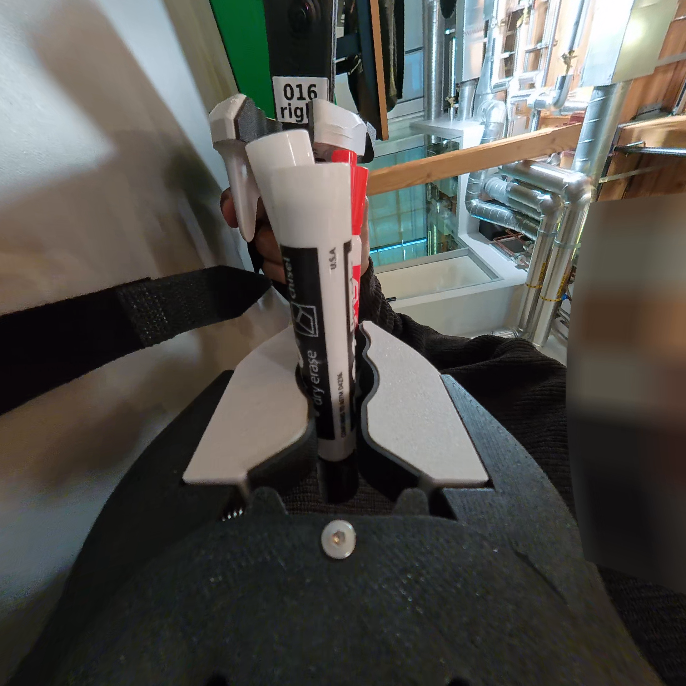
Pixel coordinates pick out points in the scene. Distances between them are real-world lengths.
[INFO] measured distance pixel (684, 631) to pixel (241, 302): 14 inches
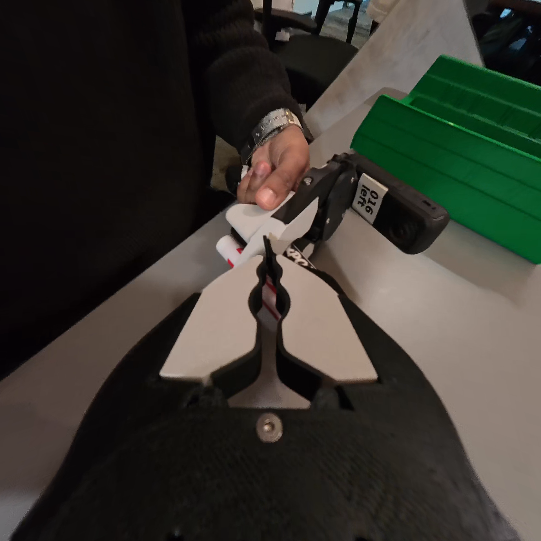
[INFO] measured distance pixel (197, 29) to pixel (290, 289): 14 inches
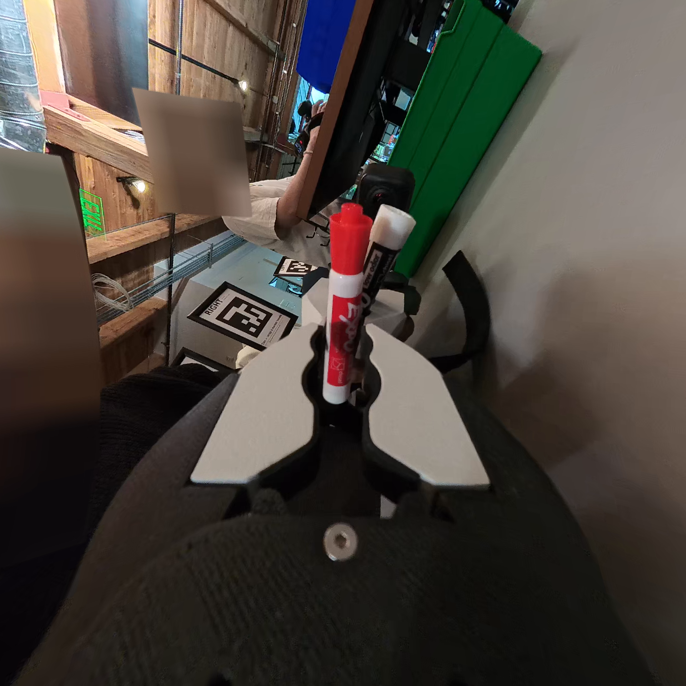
[INFO] measured distance pixel (175, 298) to pixel (622, 333): 205 inches
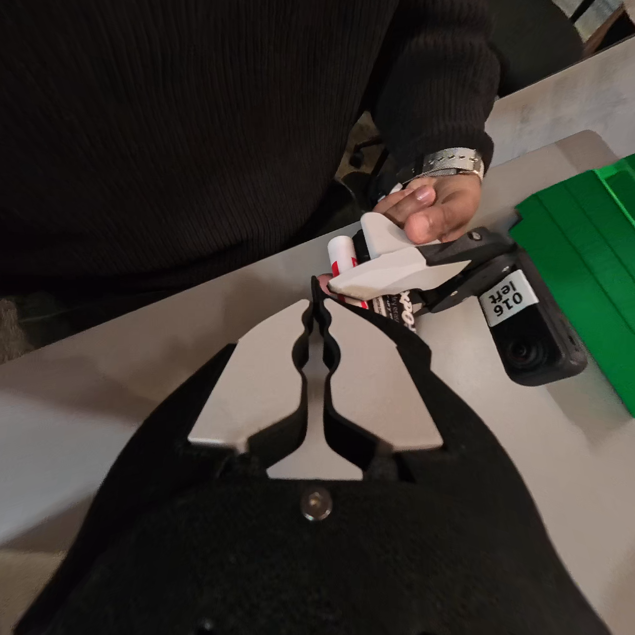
[INFO] measured distance pixel (288, 358) to pixel (30, 203): 8 inches
